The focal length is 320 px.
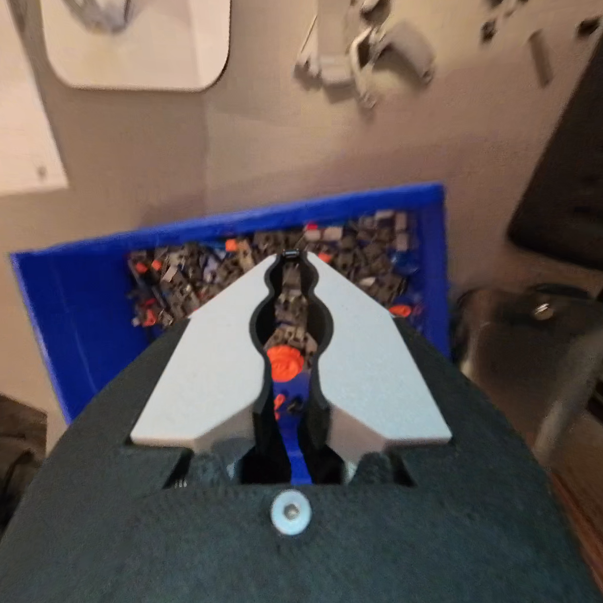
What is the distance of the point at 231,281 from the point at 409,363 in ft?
0.749

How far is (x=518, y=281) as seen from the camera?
25.8 cm

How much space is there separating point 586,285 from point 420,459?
27.5 cm

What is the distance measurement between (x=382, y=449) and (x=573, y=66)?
288 mm

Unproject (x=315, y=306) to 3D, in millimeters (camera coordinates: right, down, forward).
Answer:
(4, 2, 104)

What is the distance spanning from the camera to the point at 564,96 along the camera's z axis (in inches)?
8.55

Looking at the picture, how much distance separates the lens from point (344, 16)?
216mm

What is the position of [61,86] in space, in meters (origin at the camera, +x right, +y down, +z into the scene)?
(-0.217, -0.194, 0.276)

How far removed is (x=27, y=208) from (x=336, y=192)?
316 millimetres

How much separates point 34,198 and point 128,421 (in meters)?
0.367

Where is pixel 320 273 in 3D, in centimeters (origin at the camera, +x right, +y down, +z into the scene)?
(0.7, -1.0, 11.5)

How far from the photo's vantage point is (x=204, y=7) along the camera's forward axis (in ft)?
0.771

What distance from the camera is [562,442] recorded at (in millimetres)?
275

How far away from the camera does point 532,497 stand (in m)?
0.057

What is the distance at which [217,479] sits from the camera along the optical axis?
0.188ft

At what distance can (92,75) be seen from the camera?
0.869 feet

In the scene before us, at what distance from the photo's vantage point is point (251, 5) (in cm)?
23.2

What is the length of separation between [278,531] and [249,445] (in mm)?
26
